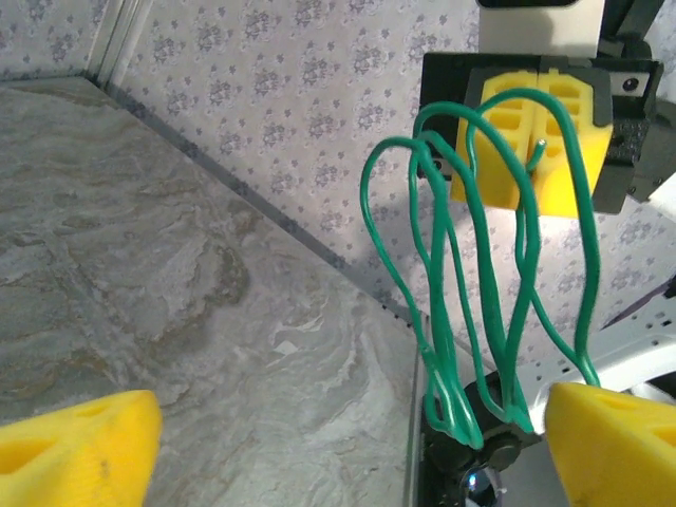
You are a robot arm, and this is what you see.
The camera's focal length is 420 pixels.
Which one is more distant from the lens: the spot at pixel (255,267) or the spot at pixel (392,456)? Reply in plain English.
The spot at pixel (255,267) is further.
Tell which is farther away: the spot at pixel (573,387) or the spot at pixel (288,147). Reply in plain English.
Farther: the spot at pixel (288,147)
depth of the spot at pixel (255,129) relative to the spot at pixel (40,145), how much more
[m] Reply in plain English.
Roughly 0.228 meters.
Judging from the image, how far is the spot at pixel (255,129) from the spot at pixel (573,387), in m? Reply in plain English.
About 0.725 meters apart.
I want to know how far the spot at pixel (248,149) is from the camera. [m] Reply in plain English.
Depth: 0.753 meters.
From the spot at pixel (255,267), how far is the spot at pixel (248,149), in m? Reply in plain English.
Close to 0.263 meters.
